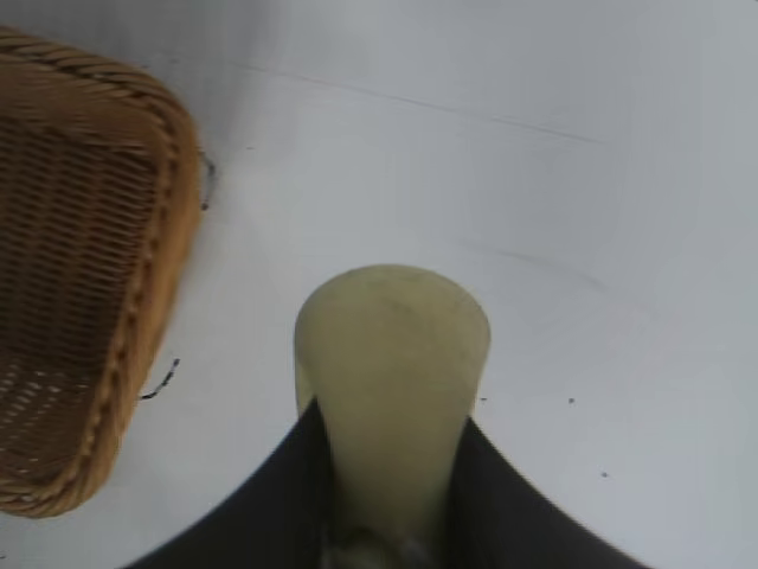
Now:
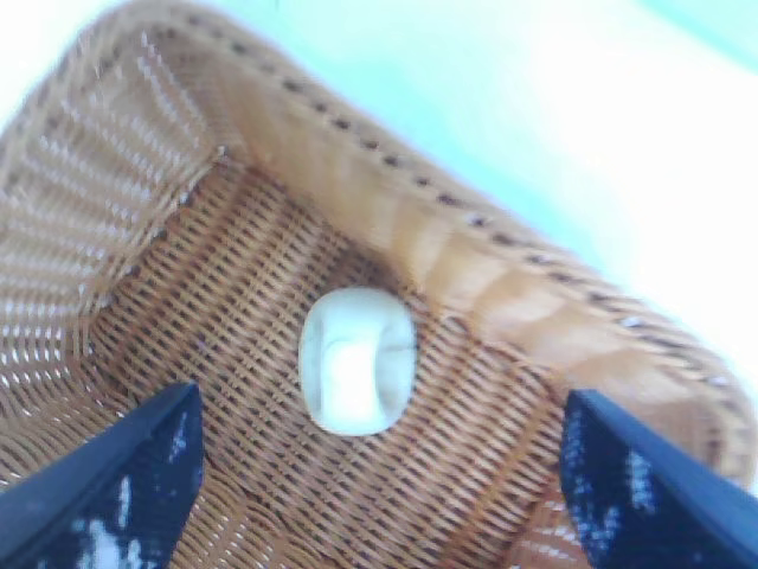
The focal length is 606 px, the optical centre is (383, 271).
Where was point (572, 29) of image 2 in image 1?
out of view
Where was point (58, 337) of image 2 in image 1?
out of view
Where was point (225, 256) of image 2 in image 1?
out of view
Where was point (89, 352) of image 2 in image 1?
out of view
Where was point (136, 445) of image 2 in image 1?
on the gripper
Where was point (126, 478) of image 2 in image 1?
on the gripper
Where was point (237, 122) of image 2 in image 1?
out of view
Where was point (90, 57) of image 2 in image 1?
out of view
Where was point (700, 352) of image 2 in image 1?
[119, 75]
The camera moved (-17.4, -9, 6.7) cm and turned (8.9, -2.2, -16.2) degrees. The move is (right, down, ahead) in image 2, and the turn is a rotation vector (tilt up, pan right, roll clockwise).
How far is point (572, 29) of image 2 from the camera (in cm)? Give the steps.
In image 1: out of view, so can't triangulate
Estimated depth ≈ 28.5 cm
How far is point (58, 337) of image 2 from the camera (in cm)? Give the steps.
In image 1: out of view, so can't triangulate
Estimated depth ≈ 26.3 cm
